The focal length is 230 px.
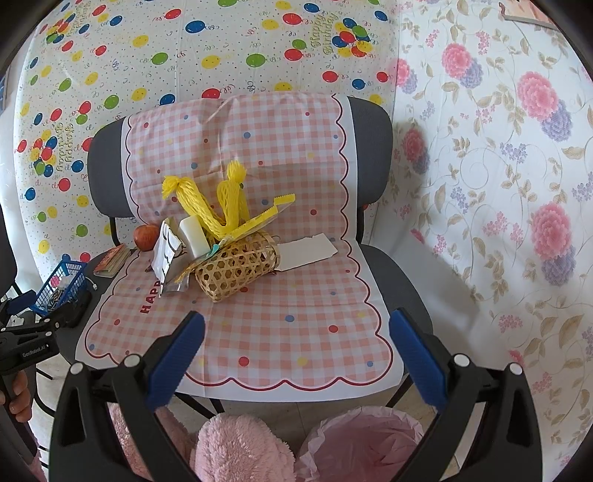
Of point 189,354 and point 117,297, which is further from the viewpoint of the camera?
point 117,297

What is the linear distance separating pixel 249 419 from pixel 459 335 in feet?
1.880

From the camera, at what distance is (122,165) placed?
0.431m

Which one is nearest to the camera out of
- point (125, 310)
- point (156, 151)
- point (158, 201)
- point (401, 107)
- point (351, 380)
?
point (351, 380)

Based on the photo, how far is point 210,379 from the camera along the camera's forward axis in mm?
275

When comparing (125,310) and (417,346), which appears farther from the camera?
(125,310)

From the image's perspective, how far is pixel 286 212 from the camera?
537 millimetres

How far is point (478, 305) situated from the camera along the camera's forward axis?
16.84 inches

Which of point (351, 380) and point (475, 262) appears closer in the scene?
point (351, 380)

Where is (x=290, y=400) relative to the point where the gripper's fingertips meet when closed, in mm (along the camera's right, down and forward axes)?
(-8, 173, 140)

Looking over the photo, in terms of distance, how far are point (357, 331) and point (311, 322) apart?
7.6cm

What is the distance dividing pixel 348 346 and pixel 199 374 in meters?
0.227

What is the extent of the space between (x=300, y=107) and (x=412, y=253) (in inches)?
22.22

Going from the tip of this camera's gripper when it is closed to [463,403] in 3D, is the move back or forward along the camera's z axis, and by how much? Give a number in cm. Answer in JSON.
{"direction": "back", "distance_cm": 8.6}

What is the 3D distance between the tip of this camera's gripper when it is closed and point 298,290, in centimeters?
29.0

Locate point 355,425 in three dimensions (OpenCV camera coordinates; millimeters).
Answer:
(139, 405, 402)

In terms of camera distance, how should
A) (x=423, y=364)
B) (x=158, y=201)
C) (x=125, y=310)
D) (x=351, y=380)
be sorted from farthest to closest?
(x=158, y=201)
(x=125, y=310)
(x=351, y=380)
(x=423, y=364)

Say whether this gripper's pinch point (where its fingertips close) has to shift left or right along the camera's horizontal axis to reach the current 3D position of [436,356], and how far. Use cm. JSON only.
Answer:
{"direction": "right", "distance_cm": 5.2}

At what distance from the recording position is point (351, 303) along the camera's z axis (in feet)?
1.275

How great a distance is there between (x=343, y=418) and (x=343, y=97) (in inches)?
27.71

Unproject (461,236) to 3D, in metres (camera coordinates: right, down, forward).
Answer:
(0.431, -0.036, 0.479)

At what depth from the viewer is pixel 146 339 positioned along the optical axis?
0.294 meters

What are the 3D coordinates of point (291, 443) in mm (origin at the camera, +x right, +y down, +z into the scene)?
(-11, 583, 507)

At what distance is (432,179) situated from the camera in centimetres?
55.5

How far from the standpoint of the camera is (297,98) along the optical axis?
434 millimetres

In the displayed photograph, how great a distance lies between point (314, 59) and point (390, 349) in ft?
2.371

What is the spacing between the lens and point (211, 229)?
34.2 cm
